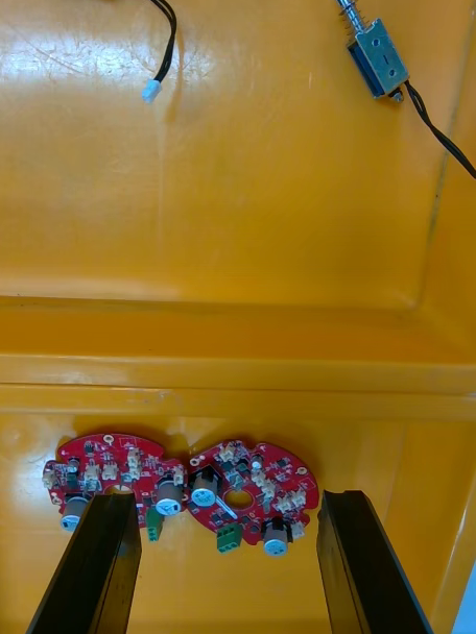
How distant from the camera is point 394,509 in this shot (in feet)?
0.957

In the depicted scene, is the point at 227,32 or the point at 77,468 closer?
the point at 227,32

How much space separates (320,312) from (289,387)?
0.219ft

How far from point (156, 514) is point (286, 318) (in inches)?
6.38

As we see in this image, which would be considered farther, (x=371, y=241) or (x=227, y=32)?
(x=371, y=241)

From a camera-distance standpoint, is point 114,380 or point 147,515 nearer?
point 114,380

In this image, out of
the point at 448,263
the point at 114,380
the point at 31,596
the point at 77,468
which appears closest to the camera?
the point at 114,380

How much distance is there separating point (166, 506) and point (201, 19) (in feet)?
0.881

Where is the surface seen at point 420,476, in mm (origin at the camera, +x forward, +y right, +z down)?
(259, 115, 100)

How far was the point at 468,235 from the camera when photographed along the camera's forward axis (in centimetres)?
20.5

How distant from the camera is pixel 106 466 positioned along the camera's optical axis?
256 millimetres

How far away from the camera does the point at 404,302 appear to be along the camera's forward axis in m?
0.245

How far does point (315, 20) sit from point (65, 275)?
183 mm

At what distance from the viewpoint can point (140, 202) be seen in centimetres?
21.8

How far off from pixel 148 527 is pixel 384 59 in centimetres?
30.0

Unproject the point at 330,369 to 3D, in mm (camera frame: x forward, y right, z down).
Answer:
(184, 41, 24)

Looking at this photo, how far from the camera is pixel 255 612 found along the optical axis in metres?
0.328

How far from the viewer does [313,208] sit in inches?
8.81

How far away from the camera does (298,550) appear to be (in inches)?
12.05

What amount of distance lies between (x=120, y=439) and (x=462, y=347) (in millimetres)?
197

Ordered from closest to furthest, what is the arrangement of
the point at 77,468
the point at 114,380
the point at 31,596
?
the point at 114,380 < the point at 77,468 < the point at 31,596

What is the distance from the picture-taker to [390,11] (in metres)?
0.194

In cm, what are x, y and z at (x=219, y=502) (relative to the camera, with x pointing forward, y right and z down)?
(27.8, -1.2, 12.5)
